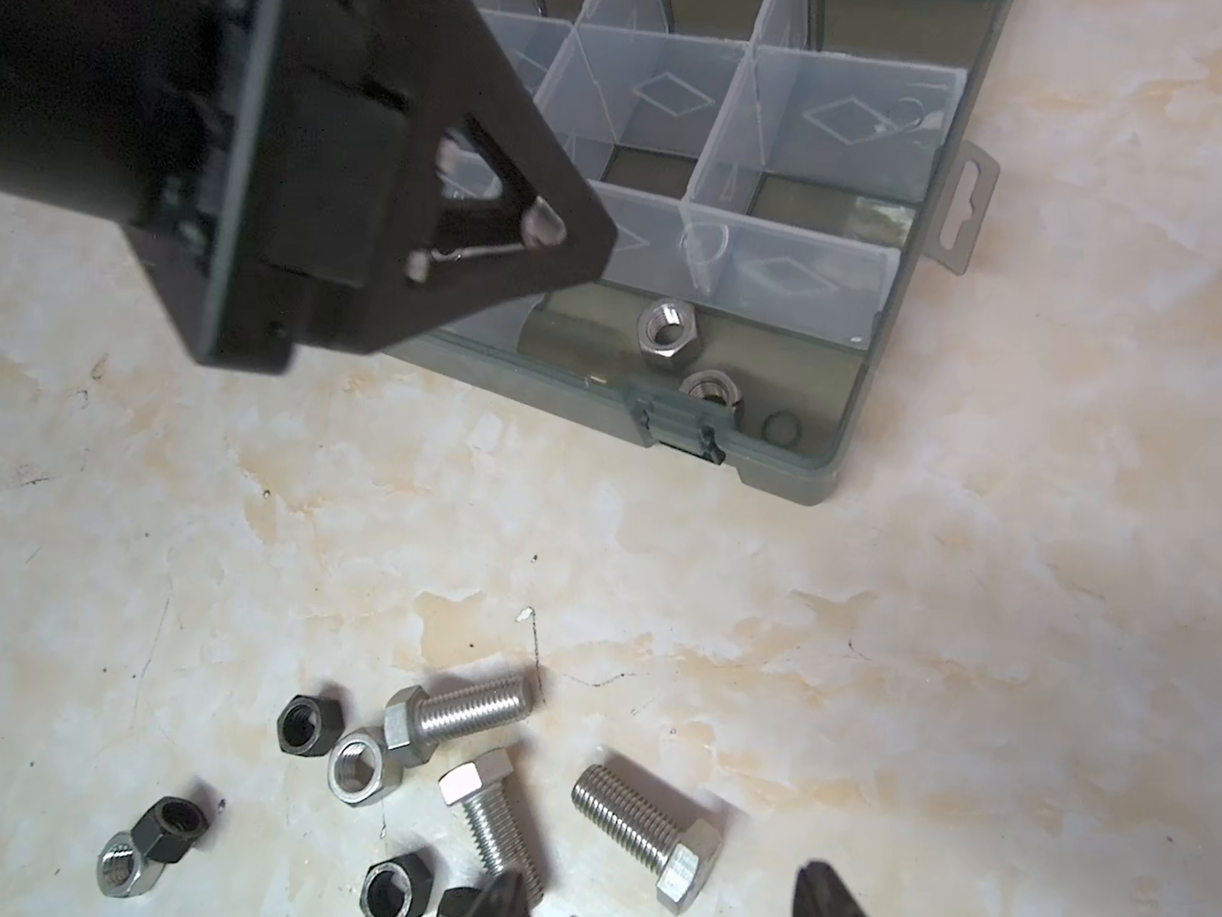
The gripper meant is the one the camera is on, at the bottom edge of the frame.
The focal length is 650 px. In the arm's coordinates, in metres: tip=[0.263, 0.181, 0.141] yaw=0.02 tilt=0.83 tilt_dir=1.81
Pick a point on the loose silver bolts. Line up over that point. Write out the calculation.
Loose silver bolts: pixel (463, 713)
Where the gripper would land: (746, 828)
Error right in the image ≈ -0.098 m
Error up in the image ≈ 0.036 m
Image right, in the arm's axes = (cos(yaw), sin(yaw)) = (cos(0.02), sin(0.02)) = (1.000, 0.020)
Image up, in the arm's axes = (-sin(yaw), cos(yaw)) = (-0.020, 1.000)
Move = error right × image right + error up × image up = -0.098 × (1.000, 0.020) + 0.036 × (-0.020, 1.000) = (-0.099, 0.034) m
Target = tip + move = (0.263, 0.181) + (-0.099, 0.034) = (0.164, 0.215) m
Distance to move = √((-0.099)² + 0.034²) = 0.105 m
Lined up before moving (within 0.02 m)? 0.105 ≥ 0.02, so no
